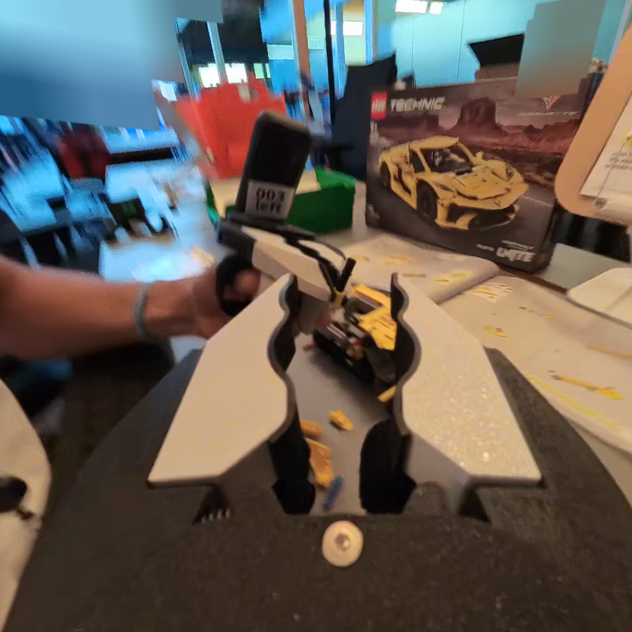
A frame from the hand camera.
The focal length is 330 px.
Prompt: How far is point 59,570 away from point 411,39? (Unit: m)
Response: 6.159 m.

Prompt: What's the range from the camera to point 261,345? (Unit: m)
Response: 0.096 m.

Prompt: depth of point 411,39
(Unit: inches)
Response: 179.7 in.

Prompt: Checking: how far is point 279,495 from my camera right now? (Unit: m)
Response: 0.245 m.

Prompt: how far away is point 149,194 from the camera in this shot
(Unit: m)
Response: 1.206 m.

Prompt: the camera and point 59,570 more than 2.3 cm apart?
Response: Yes.

